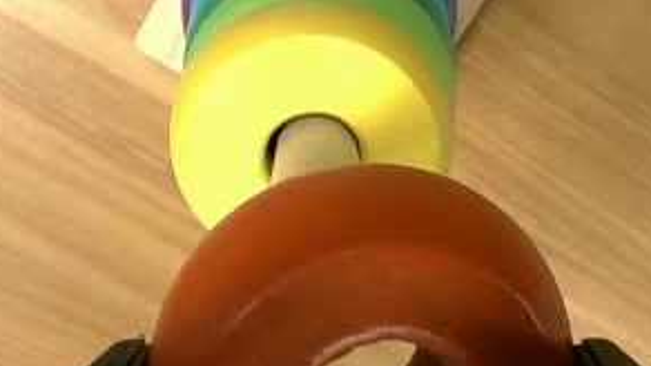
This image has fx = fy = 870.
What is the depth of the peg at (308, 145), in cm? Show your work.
Real size ~ 1.4 cm
Edges: (270, 155), (355, 134)
Size in the image = sqrt((355 - 270)**2 + (155 - 134)**2) = 88 px
Depth = focal length * real size / size in the image = 870 * 1.4 / 88 = 13.8 cm
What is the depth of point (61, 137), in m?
0.289
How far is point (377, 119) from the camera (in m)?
0.145
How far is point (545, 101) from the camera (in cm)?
29.4
